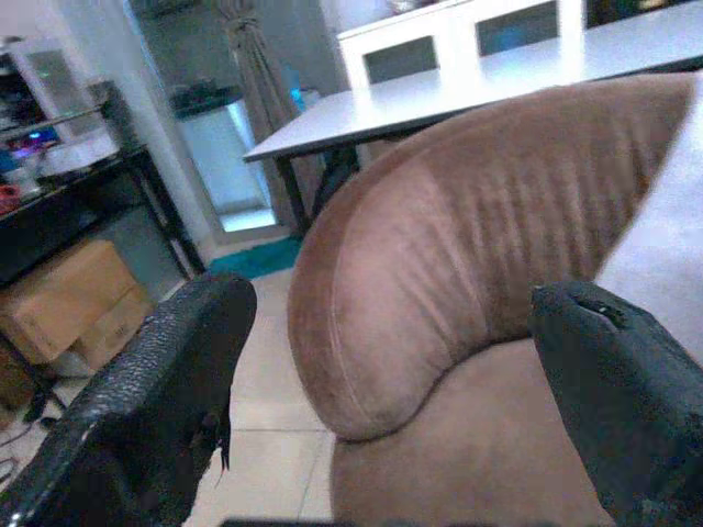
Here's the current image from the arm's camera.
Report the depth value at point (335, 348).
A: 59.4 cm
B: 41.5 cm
A

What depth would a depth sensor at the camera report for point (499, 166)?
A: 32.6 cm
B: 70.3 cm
B

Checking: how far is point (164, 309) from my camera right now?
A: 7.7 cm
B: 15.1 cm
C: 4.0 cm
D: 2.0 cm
A

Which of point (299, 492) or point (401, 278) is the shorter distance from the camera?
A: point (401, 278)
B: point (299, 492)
A

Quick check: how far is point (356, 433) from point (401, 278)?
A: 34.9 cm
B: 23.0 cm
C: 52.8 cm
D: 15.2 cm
B

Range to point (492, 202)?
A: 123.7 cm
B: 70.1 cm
B

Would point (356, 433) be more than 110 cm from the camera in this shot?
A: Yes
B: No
B

